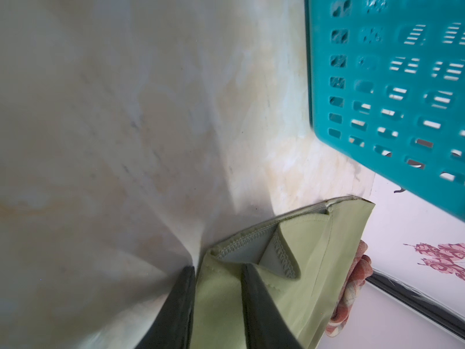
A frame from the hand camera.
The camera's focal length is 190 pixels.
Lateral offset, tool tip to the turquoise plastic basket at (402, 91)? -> About 8.4 centimetres to the right, I think.
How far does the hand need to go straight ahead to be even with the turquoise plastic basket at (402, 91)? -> 3.0 centimetres along the approach axis.
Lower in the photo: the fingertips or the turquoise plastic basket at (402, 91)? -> In the photo, the fingertips appear lower than the turquoise plastic basket at (402, 91).
